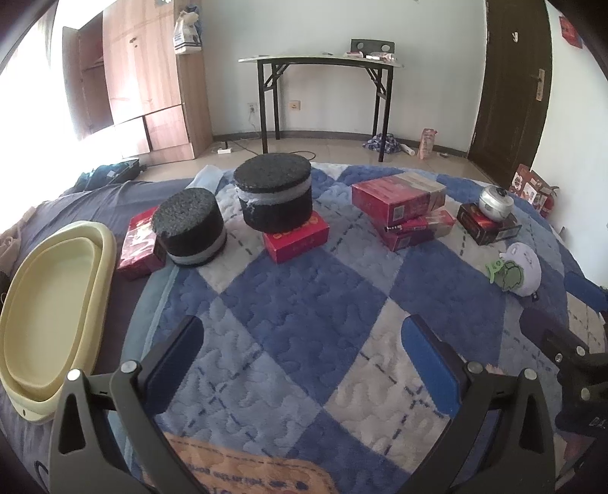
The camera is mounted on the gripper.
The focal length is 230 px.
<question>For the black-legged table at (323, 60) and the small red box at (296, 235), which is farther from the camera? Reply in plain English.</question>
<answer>The black-legged table, by depth.</answer>
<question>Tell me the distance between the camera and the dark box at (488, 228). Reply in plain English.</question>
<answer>The dark box at (488, 228) sits about 20.5 centimeters away.</answer>
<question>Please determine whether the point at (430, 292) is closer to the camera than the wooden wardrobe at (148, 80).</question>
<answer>yes</answer>
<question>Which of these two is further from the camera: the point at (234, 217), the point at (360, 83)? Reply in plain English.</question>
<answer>The more distant is the point at (360, 83).</answer>
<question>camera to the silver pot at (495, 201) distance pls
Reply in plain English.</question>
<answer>About 19.7 centimeters from the camera.</answer>
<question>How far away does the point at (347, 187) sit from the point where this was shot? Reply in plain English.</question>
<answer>Somewhere near 27.2 centimeters.</answer>
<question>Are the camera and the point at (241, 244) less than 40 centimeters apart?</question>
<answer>yes</answer>
